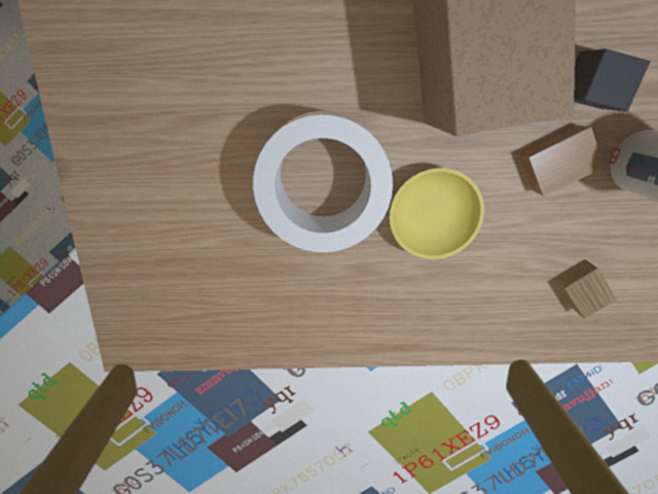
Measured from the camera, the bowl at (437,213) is 39.8 cm away.
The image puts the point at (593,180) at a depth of 39.2 cm.
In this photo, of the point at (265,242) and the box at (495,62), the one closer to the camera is the box at (495,62).
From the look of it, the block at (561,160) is 36.4 cm from the camera.
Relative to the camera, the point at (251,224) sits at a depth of 40.4 cm.
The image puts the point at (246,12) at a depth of 34.4 cm.
